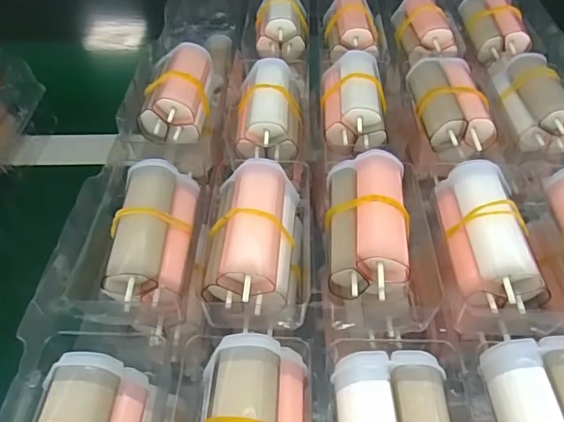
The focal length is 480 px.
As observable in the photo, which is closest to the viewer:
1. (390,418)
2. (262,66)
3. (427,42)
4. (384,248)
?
(390,418)

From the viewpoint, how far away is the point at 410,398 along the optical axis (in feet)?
0.500

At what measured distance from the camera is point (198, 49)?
0.299m

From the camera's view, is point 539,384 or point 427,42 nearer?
point 539,384

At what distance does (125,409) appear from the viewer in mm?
166

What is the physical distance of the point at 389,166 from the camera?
226mm

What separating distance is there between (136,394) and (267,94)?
0.561 ft

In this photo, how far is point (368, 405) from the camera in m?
0.154

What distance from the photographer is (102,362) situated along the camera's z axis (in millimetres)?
168

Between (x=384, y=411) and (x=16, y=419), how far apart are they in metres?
0.123

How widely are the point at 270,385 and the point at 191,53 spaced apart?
0.210m

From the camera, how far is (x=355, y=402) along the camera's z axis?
15.6 cm

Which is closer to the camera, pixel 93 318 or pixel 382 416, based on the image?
pixel 382 416

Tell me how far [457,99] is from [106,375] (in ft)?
0.718

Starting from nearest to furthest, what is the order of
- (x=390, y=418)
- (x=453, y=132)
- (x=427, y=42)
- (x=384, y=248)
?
(x=390, y=418) < (x=384, y=248) < (x=453, y=132) < (x=427, y=42)

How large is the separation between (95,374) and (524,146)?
242 millimetres

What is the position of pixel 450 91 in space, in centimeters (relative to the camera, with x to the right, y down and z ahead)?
(9.3, -6.6, 26.7)

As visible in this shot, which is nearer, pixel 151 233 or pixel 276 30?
pixel 151 233

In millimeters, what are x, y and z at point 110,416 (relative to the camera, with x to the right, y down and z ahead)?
(-57, 69, 161)

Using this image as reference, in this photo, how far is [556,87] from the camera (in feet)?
0.884

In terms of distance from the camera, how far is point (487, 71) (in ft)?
1.077

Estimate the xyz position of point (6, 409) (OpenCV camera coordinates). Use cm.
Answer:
(-9.3, 6.7, 16.2)

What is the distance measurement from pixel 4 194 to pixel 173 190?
0.215 meters
